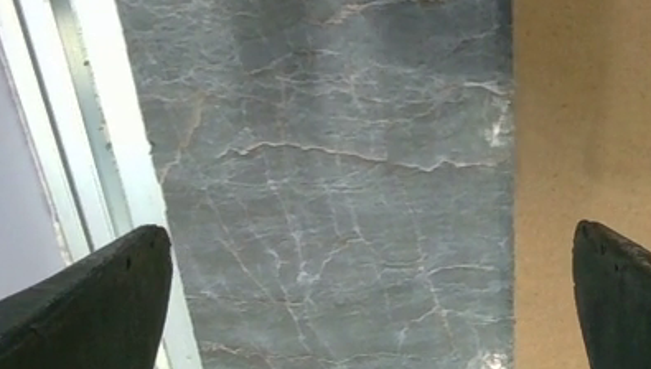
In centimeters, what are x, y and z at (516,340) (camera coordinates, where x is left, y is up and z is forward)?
(-5.3, -4.3, 19.6)

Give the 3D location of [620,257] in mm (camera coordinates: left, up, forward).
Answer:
(-49, -12, 116)

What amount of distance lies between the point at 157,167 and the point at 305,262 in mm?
50

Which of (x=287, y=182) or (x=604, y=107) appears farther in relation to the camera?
(x=287, y=182)

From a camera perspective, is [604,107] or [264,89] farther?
[264,89]

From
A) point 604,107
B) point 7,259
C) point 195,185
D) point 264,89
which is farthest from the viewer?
point 7,259

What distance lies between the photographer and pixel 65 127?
0.267 metres

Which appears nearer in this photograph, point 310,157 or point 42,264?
point 310,157

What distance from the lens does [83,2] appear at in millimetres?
205

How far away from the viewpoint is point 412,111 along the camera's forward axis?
0.169m

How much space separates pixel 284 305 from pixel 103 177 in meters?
0.093

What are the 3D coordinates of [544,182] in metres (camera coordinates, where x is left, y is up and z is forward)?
(-0.052, 0.001, 0.165)

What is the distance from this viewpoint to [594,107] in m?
0.151

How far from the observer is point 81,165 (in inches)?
10.75

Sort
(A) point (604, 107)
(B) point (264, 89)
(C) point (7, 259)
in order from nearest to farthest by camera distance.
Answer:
(A) point (604, 107), (B) point (264, 89), (C) point (7, 259)

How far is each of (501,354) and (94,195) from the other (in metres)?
0.163

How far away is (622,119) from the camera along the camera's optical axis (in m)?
0.151

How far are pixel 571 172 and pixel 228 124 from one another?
0.087 meters

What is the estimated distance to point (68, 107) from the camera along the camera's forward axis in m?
0.259

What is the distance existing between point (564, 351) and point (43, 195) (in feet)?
0.690

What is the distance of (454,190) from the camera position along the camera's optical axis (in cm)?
17.7

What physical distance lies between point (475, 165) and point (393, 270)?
0.043 metres

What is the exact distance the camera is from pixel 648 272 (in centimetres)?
10.7
